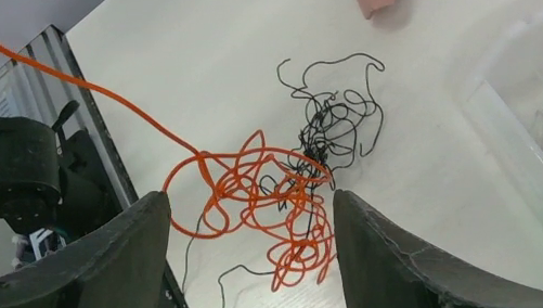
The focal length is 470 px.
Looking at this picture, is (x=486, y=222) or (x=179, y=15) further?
(x=179, y=15)

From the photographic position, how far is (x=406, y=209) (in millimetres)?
381

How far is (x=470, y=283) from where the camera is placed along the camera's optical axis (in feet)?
0.25

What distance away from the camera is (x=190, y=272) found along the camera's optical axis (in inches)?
16.98

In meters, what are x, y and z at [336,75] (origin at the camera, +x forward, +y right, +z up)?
(0.450, 0.062, 0.075)

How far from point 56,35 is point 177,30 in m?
0.21

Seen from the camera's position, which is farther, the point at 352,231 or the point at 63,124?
the point at 63,124

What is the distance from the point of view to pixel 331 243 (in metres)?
0.39

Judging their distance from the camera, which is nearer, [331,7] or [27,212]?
[27,212]

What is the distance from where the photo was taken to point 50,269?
3.30 inches

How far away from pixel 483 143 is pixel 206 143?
0.840 feet

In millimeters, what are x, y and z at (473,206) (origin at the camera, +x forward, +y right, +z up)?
(363, 154, -40)

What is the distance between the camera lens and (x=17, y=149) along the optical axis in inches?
15.03

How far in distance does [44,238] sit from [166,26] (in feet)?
0.93

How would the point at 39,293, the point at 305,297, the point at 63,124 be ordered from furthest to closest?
the point at 63,124 → the point at 305,297 → the point at 39,293

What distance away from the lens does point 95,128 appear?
54.0cm

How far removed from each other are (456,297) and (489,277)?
2.0 cm

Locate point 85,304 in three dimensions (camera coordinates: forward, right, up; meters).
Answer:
(0.076, -0.031, -0.025)

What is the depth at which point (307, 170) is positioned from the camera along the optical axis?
42.3 cm

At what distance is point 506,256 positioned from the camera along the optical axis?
1.124 ft

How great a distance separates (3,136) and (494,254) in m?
0.40

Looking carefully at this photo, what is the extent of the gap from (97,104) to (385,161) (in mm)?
355

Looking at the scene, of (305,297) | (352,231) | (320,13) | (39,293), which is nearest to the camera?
(39,293)
